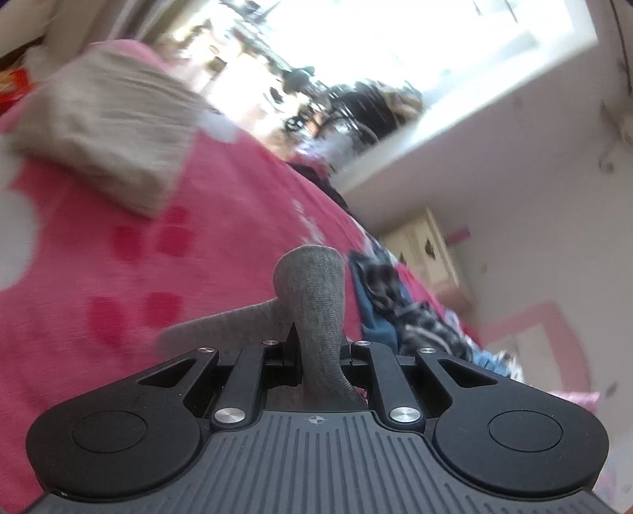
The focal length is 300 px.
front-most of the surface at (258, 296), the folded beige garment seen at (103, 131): folded beige garment seen at (103, 131)
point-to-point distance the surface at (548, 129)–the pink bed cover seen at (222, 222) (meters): 2.0
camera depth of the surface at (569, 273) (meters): 1.2
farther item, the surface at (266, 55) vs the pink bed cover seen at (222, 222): surface at (266, 55)
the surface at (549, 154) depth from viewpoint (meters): 1.4
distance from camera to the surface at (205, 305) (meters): 0.3
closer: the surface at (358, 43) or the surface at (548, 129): surface at (548, 129)
